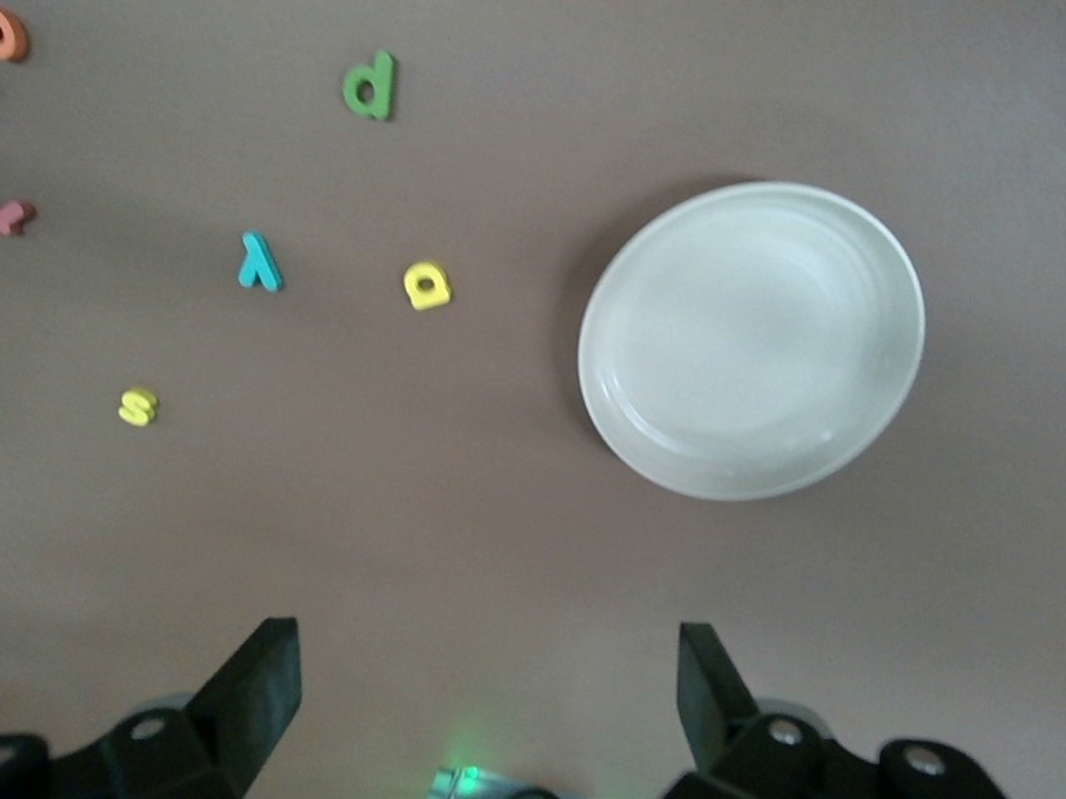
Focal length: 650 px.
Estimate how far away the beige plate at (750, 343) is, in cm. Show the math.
Actual size: about 19.8 cm
Edges: (578, 341), (925, 341)
Size in the image = 925 - 578 = 347 px
Depth = focal length * actual size / size in the image = 650 * 19.8 / 347 = 37.1 cm
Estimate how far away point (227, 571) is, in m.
0.509
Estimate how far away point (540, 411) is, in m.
0.429
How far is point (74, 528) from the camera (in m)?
0.497
